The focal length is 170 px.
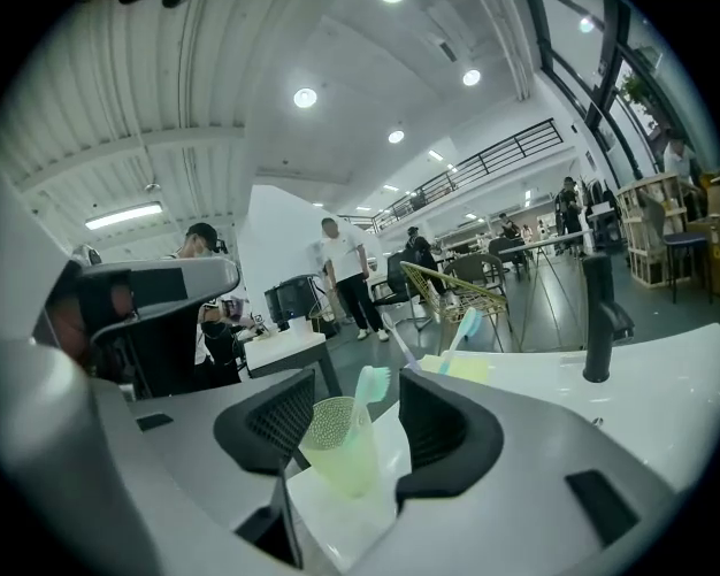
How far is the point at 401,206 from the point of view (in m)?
5.854

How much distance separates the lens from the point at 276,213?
317.7 cm

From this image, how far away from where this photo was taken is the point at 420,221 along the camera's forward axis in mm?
5167

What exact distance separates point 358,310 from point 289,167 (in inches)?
219.49

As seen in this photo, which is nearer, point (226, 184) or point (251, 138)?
point (251, 138)

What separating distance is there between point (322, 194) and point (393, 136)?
4.071 m

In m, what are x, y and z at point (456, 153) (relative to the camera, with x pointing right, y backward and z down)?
(3.103, -4.321, -4.293)

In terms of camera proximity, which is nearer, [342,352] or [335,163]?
[342,352]

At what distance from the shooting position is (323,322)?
2389 millimetres

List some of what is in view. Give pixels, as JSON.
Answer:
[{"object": "pale green cup", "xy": [335, 447]}, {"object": "toothbrush", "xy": [369, 390]}, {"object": "yellow holder", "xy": [479, 367]}]

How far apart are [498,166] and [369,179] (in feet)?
15.417

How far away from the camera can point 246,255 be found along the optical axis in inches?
96.46

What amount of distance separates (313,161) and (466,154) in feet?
16.153

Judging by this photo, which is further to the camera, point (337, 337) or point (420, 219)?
point (420, 219)

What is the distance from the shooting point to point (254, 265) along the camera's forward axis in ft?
8.352

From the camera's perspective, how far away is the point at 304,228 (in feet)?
12.082

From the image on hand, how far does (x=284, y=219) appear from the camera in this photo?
130.29 inches

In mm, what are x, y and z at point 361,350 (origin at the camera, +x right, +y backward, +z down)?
(20, -1840, 679)
